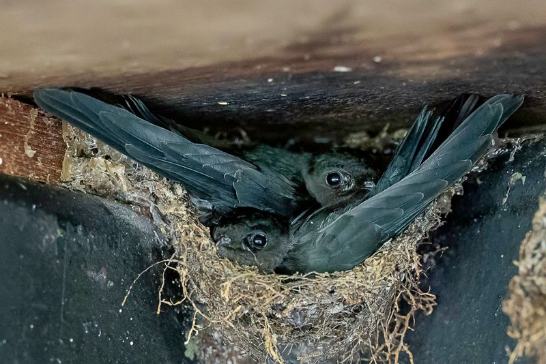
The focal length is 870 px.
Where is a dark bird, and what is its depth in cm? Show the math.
Pixel: (368, 215)
Opposite edges: (237, 261), (521, 103)
Size in the image = √((521 − 237)² + (261 − 103)²) = 325 px
Actual size ≈ 8.8 cm
Distance = focal length × actual size / size in the image = 870 × 8.8 / 325 = 23.6 cm
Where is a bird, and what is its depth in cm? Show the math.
Pixel: (297, 169)
Opposite edges: (35, 97), (403, 172)
Size in the image = √((403 − 35)² + (172 − 97)²) = 376 px
Actual size ≈ 11.6 cm
Distance = focal length × actual size / size in the image = 870 × 11.6 / 376 = 26.8 cm
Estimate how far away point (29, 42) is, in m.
0.185
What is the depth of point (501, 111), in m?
0.218
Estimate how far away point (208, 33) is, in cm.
18.1
